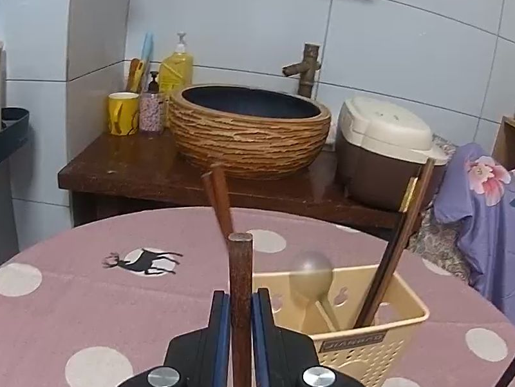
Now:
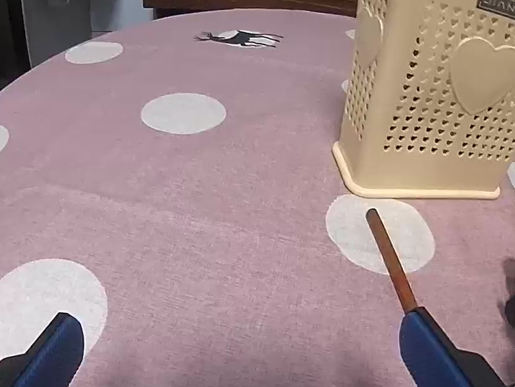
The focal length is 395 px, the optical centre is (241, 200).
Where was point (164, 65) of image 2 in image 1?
[79, 306]
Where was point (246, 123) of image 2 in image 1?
hidden
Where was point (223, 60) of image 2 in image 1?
[129, 298]
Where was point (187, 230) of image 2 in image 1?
out of view
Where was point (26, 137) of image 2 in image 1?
out of view
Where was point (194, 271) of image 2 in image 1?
out of view
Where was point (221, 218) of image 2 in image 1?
out of view
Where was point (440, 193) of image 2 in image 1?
out of view
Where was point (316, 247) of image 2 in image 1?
out of view
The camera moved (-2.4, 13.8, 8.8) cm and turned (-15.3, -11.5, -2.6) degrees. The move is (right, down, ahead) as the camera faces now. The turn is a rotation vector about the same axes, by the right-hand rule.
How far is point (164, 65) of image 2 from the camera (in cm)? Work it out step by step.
In image 1: (79, 306)
Lens distortion: too large to triangulate
Depth ≈ 39.2 cm
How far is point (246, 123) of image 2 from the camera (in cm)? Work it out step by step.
In image 1: hidden, so can't triangulate
Depth ≈ 31.0 cm
